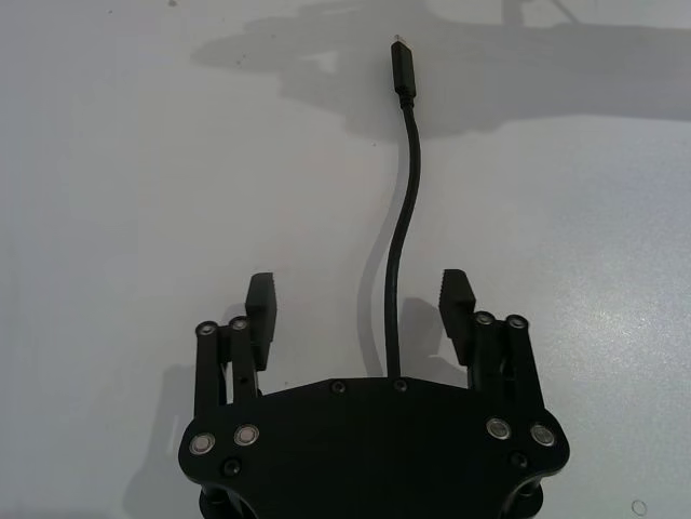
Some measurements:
| estimated 3D distance, pixel (255, 444) to pixel (550, 79) (centimetres) | 23 |
| estimated 3D distance, pixel (619, 492) to pixel (112, 341) (centimetres) | 20 |
| estimated 3D distance, pixel (647, 318) to pixel (57, 474) (centimetres) | 24 |
| measured depth of pixel (146, 409) (centimetres) | 17 |
